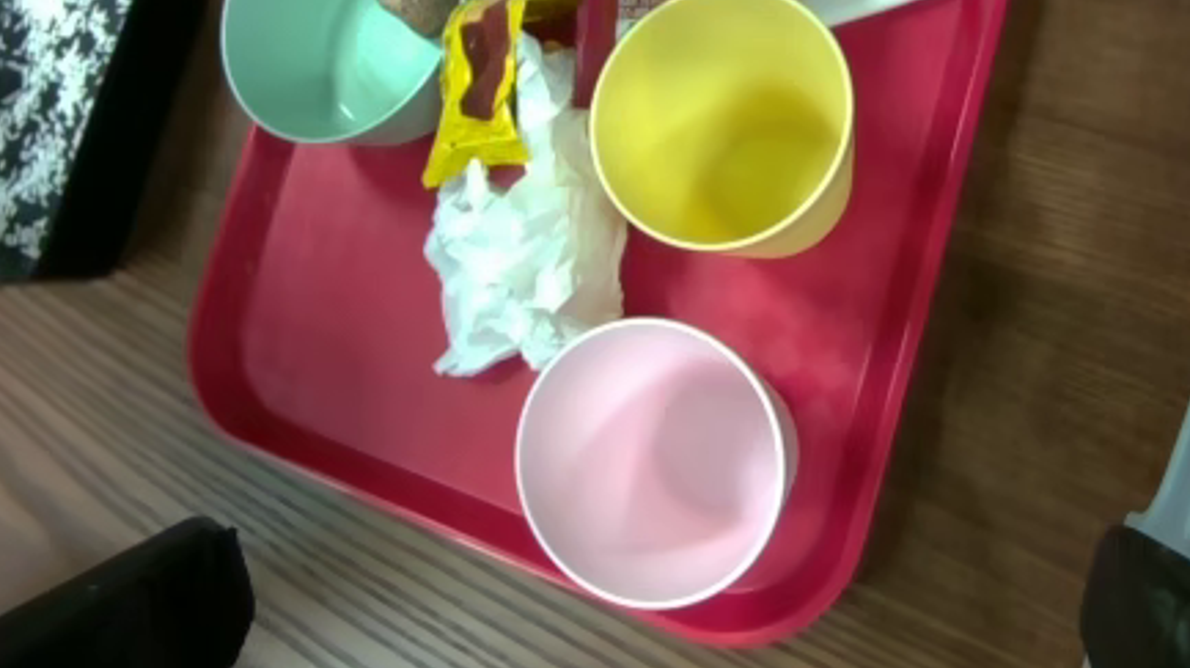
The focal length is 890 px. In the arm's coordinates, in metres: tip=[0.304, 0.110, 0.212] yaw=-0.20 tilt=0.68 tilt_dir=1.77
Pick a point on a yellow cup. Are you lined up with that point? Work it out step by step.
Yellow cup: at (724, 103)
Where the gripper would land if lowered straight down: (850, 464)
Offset right in the picture ≈ -0.035 m
Offset up in the picture ≈ 0.119 m
Picture right, in the arm's axes = (cos(yaw), sin(yaw)) = (cos(-0.20), sin(-0.20)) = (0.980, -0.199)
Picture up, in the arm's axes = (-sin(yaw), cos(yaw)) = (0.199, 0.980)
Move = offset right × picture right + offset up × picture up = -0.035 × (0.980, -0.199) + 0.119 × (0.199, 0.980) = (-0.011, 0.124) m
New position = tip + move = (0.304, 0.110) + (-0.011, 0.124) = (0.293, 0.234) m
Length of the move = √((-0.011)² + 0.124²) = 0.124 m
Lined up (within 0.02 m)? 0.124 ≥ 0.02, so no
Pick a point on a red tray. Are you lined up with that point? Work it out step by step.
Red tray: at (314, 334)
Where the gripper would land if lowered straight down: (850, 464)
Offset right in the picture ≈ -0.227 m
Offset up in the picture ≈ 0.049 m
Picture right, in the arm's axes = (cos(yaw), sin(yaw)) = (cos(-0.20), sin(-0.20)) = (0.980, -0.199)
Picture up, in the arm's axes = (-sin(yaw), cos(yaw)) = (0.199, 0.980)
Move = offset right × picture right + offset up × picture up = -0.227 × (0.980, -0.199) + 0.049 × (0.199, 0.980) = (-0.213, 0.093) m
New position = tip + move = (0.304, 0.110) + (-0.213, 0.093) = (0.091, 0.203) m
Length of the move = √((-0.213)² + 0.093²) = 0.232 m
Lined up (within 0.02 m)? 0.232 ≥ 0.02, so no
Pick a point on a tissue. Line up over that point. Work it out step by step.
Tissue: at (529, 240)
Where the gripper would land if lowered straight down: (850, 464)
Offset right in the picture ≈ -0.098 m
Offset up in the picture ≈ 0.072 m
Picture right, in the arm's axes = (cos(yaw), sin(yaw)) = (cos(-0.20), sin(-0.20)) = (0.980, -0.199)
Picture up, in the arm's axes = (-sin(yaw), cos(yaw)) = (0.199, 0.980)
Move = offset right × picture right + offset up × picture up = -0.098 × (0.980, -0.199) + 0.072 × (0.199, 0.980) = (-0.082, 0.090) m
New position = tip + move = (0.304, 0.110) + (-0.082, 0.090) = (0.222, 0.200) m
Length of the move = √((-0.082)² + 0.090²) = 0.122 m
Already lined up (within 0.02 m)? 0.122 ≥ 0.02, so no
